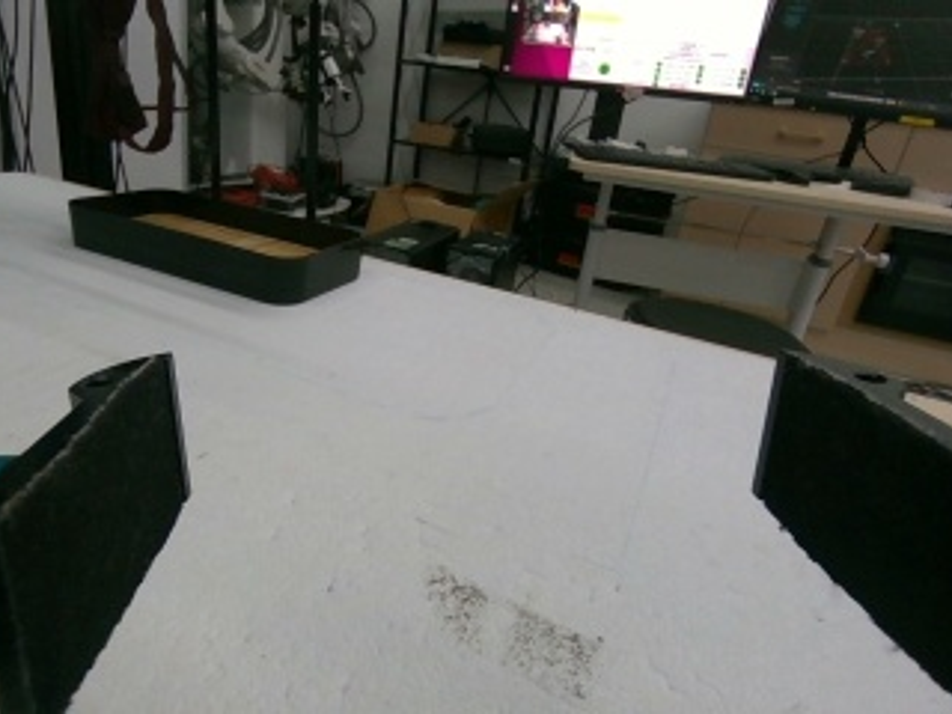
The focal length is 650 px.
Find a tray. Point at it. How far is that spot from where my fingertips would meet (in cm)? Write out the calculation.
Where the fingertips would meet: at (451, 394), depth ≈ 11.2 cm
Tray: at (278, 260), depth ≈ 38.3 cm
Forward = object depth - fingertip depth = 38.3 - 11.2 = 27.1 cm
Right of the fingertips ≈ -8.1 cm
Down from the fingertips ≈ -6.3 cm
Distance = √(forward² + right² + down²) = √(27.1² + (-8.1)² + (-6.3)²) = 29.0 cm
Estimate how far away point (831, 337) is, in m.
2.314
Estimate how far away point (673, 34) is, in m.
1.558
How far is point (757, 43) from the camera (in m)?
1.526
